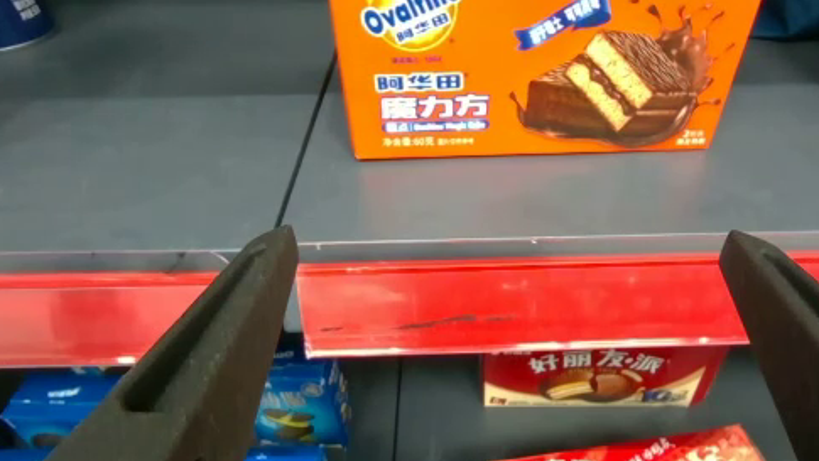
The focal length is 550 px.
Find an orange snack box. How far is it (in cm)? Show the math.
Pixel: (546, 53)
Endpoints: (338, 59), (740, 59)
Span in the image = 740 - 338 = 402 px
True span ≈ 18.5 cm
Depth = focal length · true span / span in the image = 550 · 18.5 / 402 = 25.3 cm
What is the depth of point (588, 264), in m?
0.234
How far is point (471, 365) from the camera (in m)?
0.673
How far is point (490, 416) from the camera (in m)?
0.632
